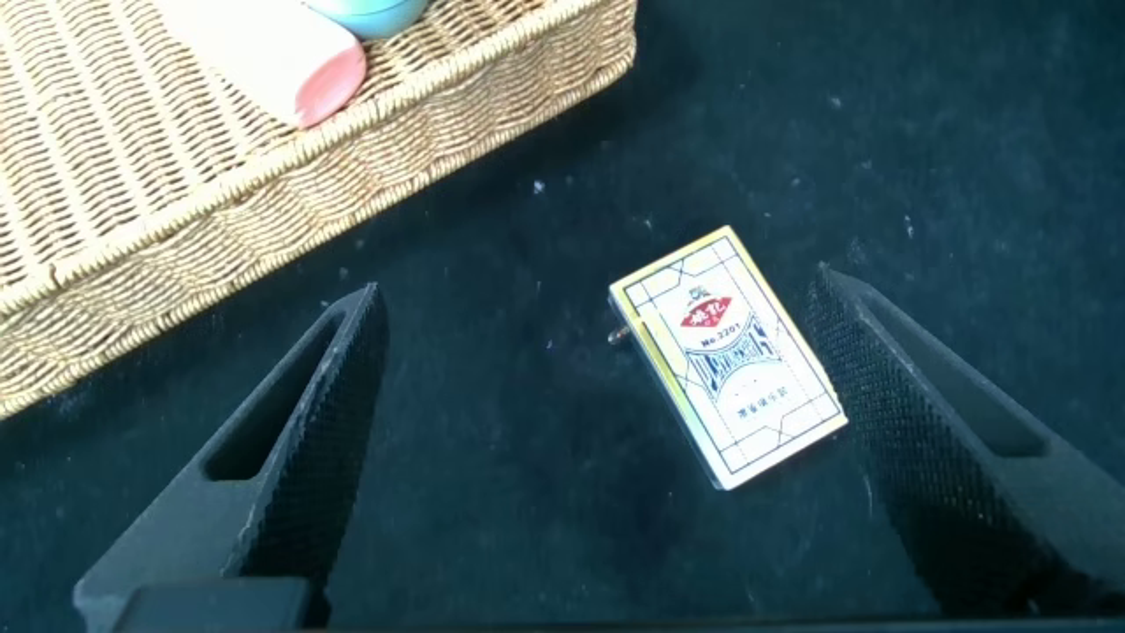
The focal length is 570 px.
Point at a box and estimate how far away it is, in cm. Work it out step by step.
Location: (728, 356)
Edges: (669, 253), (786, 458)
Apparent span = sqrt((786 - 669)^2 + (458 - 253)^2) = 236 px
Real span: about 9.7 cm
Depth = focal length * real span / apparent span = 570 * 9.7 / 236 = 23.4 cm
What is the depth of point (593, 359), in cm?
25.7
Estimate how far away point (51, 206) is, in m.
0.279
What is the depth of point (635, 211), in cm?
27.6
